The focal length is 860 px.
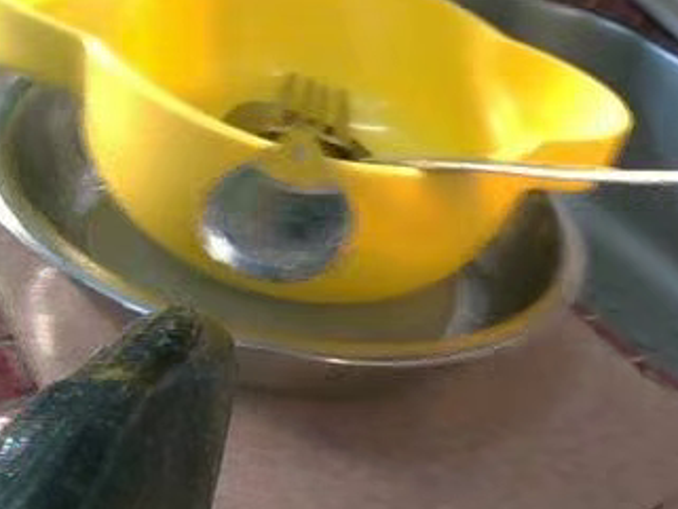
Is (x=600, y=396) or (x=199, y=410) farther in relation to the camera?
(x=600, y=396)

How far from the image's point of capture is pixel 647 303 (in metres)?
0.562

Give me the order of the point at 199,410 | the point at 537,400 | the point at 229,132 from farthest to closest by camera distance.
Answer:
the point at 537,400 → the point at 229,132 → the point at 199,410

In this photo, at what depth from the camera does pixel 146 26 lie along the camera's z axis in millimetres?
224

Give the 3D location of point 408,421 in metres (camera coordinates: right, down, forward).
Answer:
(0.016, 0.038, 0.194)

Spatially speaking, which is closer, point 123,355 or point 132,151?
point 123,355

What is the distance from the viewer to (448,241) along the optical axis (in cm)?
17.8

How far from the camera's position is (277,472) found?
0.572 ft

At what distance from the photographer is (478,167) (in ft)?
0.532

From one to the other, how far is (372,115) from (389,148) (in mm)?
12

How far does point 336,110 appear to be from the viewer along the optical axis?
0.248 m

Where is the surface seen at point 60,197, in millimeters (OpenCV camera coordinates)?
(-61, -12, 199)

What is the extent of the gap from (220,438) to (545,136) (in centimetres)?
15.3

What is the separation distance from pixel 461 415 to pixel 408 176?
68 mm

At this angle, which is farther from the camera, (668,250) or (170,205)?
(668,250)

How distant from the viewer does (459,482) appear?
18.2cm

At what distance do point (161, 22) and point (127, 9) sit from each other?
0.42 inches

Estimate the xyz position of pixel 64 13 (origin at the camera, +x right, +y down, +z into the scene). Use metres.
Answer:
(-0.061, -0.054, 0.207)

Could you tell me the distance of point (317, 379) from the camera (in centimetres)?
17.5

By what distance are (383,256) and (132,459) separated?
106 millimetres

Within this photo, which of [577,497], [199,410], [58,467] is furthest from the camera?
[577,497]

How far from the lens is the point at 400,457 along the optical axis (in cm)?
18.4
